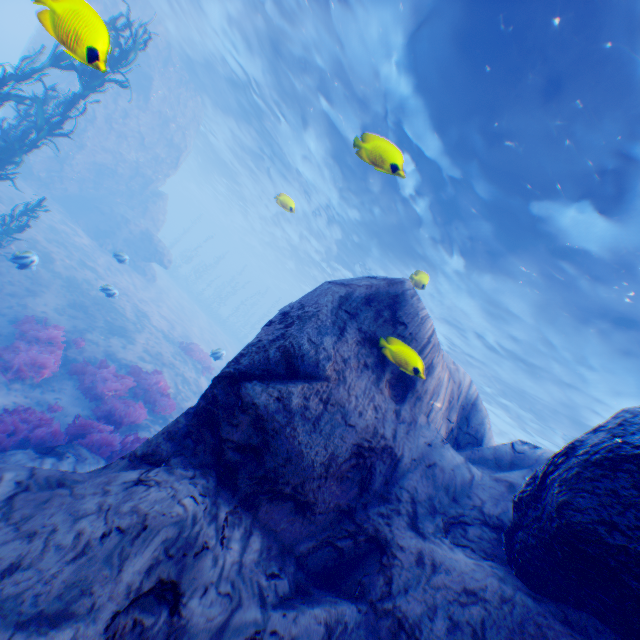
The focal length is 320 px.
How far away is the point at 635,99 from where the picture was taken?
632 cm

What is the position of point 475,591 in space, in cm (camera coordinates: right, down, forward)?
(157, 273, 322)

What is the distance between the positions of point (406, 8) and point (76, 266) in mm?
16201

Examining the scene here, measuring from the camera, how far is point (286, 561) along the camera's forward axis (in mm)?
3750

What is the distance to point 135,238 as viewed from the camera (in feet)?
75.9

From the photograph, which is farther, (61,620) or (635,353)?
(635,353)

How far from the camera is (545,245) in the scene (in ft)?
34.2

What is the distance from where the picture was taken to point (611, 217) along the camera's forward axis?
827cm

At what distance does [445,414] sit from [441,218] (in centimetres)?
1018

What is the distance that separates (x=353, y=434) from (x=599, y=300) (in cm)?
1091

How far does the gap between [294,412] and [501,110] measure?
31.3ft

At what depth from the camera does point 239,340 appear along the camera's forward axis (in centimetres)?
4356

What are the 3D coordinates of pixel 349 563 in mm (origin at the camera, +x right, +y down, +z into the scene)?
(358, 2955, 3883)

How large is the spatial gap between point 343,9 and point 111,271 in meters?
17.3

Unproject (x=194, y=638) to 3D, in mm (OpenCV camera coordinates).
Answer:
(-1088, 2760, 2773)

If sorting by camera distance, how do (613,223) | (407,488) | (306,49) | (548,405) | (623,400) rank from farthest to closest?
1. (548,405)
2. (623,400)
3. (306,49)
4. (613,223)
5. (407,488)

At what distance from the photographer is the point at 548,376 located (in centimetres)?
1595

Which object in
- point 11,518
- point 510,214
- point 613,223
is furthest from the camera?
point 510,214

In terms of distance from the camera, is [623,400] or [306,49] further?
[623,400]

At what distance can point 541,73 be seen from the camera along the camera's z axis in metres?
7.17

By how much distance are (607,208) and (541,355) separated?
8.82 m

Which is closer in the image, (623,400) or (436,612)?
(436,612)

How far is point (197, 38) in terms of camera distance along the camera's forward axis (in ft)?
59.3
